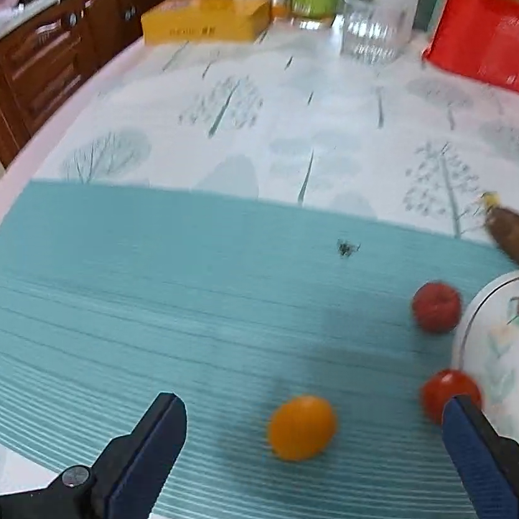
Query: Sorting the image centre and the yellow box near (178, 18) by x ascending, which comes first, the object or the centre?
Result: The object.
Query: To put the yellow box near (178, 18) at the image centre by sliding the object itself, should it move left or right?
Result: Right.
